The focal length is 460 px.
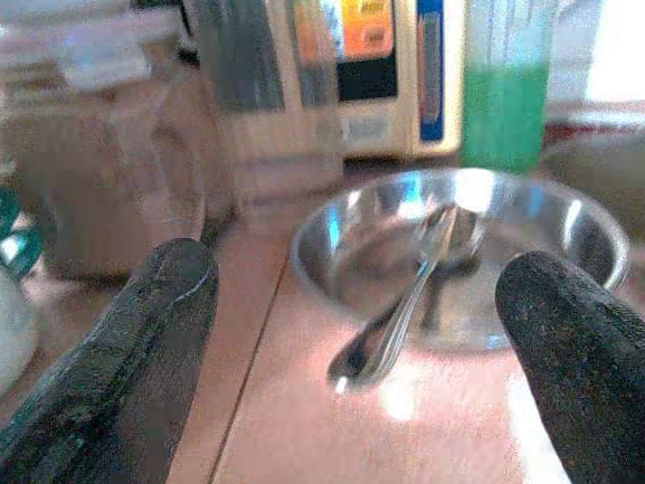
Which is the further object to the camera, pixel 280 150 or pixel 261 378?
pixel 280 150

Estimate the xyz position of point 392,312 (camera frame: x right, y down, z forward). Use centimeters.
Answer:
(2.9, 2.9, 18.5)

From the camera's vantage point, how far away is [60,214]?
0.248m

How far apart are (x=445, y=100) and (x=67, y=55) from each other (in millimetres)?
240

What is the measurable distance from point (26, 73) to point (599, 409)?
25.8 centimetres

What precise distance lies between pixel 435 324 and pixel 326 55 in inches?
7.47

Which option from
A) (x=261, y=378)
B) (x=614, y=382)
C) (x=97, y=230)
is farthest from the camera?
(x=97, y=230)

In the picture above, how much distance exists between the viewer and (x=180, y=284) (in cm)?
8.1

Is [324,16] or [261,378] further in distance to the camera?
[324,16]

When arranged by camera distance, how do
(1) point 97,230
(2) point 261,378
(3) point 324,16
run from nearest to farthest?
(2) point 261,378, (1) point 97,230, (3) point 324,16

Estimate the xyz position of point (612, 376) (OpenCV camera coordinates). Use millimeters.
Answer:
(42, 19, 64)

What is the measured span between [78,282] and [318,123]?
0.609 feet

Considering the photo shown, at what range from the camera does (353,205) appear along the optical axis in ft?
0.897

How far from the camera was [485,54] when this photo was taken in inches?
12.03

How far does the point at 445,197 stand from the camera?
0.934ft

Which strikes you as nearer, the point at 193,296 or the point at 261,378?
the point at 193,296

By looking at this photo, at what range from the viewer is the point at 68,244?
259 mm

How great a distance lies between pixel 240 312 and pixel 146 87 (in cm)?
12.7

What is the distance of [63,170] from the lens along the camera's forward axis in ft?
0.767

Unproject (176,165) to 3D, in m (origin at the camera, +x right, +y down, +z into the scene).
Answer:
(-0.082, -0.043, 0.254)

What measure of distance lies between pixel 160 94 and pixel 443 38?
192 millimetres

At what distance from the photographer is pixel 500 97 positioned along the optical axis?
0.315 metres

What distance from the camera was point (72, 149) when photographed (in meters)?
0.228
